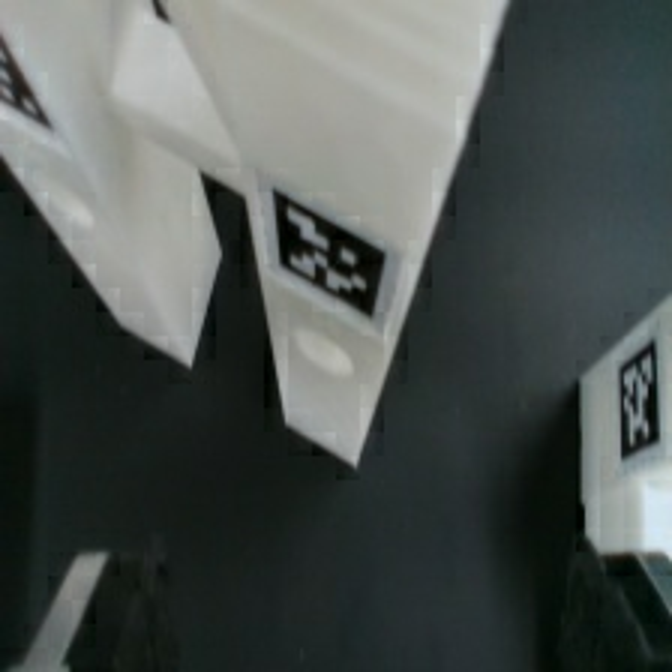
what is distance of the surface at x=85, y=229 to the camera
A: 41.3 cm
B: 19.3 cm
C: 28.2 cm
D: 13.2 cm
D
Find the distance between the surface at x=415, y=469 and the camera.
A: 4.7 cm
B: 7.5 cm
C: 18.9 cm
D: 11.9 cm
C
Could you check which is nearer to the camera, the surface at x=160, y=229 or the surface at x=43, y=259?
A: the surface at x=43, y=259
B: the surface at x=160, y=229
B
distance from camera to the surface at x=379, y=640?
A: 29.9 cm
B: 17.7 cm
B
